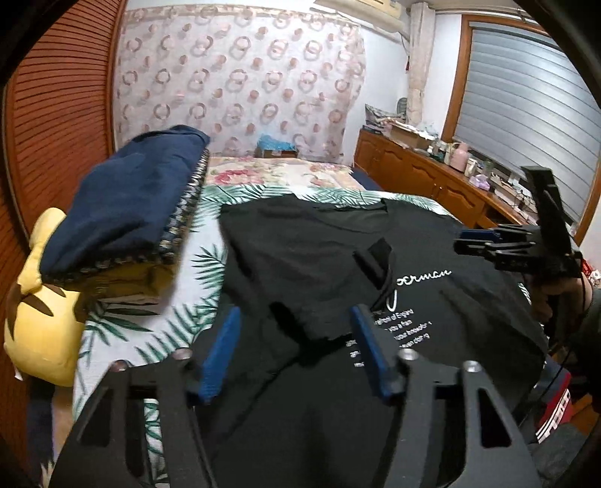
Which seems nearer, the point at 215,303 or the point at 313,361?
the point at 313,361

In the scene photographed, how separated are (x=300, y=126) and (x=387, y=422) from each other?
211.7cm

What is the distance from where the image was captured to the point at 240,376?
0.442ft

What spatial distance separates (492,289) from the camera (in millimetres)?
256

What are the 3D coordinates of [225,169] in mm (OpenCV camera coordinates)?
(-368, -439, 1129)

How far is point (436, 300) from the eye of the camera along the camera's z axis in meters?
0.226

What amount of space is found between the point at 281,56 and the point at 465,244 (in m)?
1.993

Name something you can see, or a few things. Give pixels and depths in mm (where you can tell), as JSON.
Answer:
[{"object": "bed", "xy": [158, 323], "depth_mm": 157}, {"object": "black T-shirt", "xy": [319, 263], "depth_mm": 240}, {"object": "yellow plush toy", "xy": [41, 323]}]

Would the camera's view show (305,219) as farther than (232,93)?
No

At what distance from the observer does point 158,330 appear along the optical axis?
0.153 metres

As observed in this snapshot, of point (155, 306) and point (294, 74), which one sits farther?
point (294, 74)

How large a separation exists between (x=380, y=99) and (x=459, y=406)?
98.69 inches

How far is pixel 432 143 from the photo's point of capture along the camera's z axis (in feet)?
4.996

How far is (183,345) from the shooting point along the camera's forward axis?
0.149 metres

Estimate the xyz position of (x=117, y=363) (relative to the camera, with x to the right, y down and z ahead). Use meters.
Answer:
(-0.069, 0.043, 0.062)

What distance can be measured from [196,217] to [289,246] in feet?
0.434

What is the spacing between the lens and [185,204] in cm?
20.1

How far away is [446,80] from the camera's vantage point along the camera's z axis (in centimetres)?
128.3
